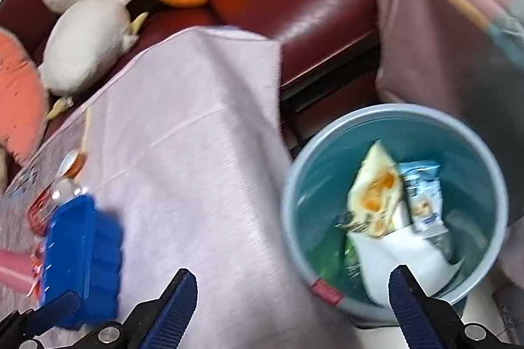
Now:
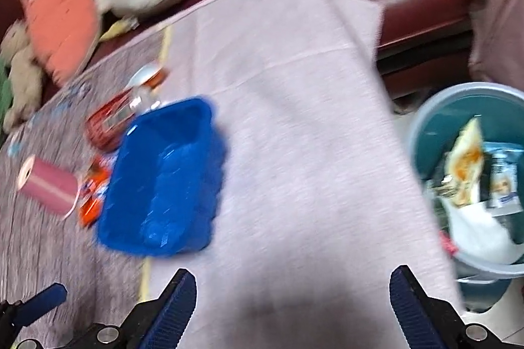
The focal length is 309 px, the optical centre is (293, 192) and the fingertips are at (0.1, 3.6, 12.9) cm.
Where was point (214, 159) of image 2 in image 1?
[104, 245]
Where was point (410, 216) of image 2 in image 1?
[260, 280]
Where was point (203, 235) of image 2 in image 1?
[110, 309]
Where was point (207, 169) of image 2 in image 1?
[97, 255]
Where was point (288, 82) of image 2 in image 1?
[166, 159]
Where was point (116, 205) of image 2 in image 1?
[51, 287]
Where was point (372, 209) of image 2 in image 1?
[229, 277]
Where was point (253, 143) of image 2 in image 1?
[141, 223]
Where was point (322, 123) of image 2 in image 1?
[187, 199]
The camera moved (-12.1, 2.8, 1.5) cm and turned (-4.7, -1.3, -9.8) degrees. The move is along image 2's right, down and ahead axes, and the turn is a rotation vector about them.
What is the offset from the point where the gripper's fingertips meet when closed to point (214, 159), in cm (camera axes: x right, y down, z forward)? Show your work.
In image 1: (104, 245)
Lens distortion: too large to triangulate
Estimated depth: about 26.4 cm
Right of the camera: about -6.9 cm
Down from the camera: about -2.8 cm
Offset = (right, down, depth) - fingertips = (-6.9, -2.8, 26.4) - (0.1, 3.6, 12.9) = (-7.0, -6.4, 13.5) cm
Would the fingertips close on that exact spot? no
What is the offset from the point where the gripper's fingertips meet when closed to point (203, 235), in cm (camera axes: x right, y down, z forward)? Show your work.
In image 1: (110, 309)
Lens distortion: too large to triangulate
Estimated depth: about 25.3 cm
Right of the camera: about -7.6 cm
Down from the camera: about 3.7 cm
Offset = (right, down, depth) - fingertips = (-7.6, 3.7, 25.3) - (0.1, 3.6, 12.9) = (-7.7, 0.1, 12.4) cm
Would the fingertips close on that exact spot? no
